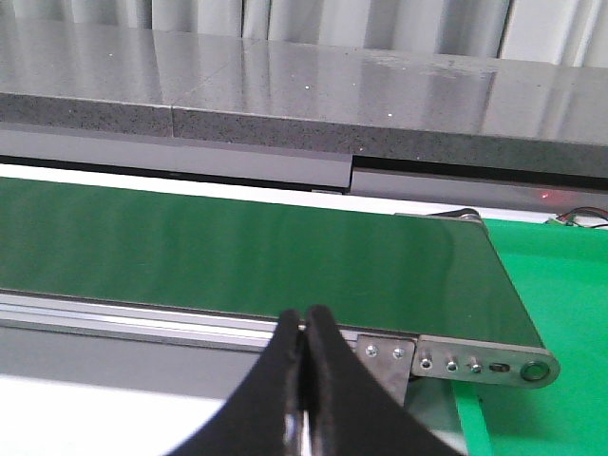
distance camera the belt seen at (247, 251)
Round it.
About 34 cm.
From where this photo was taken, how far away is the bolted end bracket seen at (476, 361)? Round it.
About 27 cm.
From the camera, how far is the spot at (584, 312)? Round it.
About 41 cm.
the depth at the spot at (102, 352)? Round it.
About 34 cm.
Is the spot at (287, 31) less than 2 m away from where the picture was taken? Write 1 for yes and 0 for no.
1
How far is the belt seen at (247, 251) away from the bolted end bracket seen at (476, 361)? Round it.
About 17 cm.
